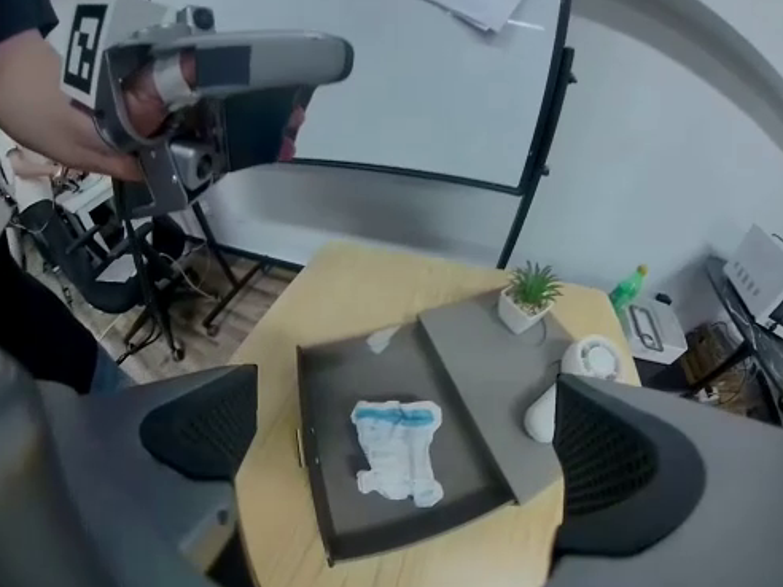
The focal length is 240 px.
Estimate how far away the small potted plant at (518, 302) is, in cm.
29.1
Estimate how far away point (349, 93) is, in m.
0.46
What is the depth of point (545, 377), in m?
0.24
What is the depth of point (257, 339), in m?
0.33
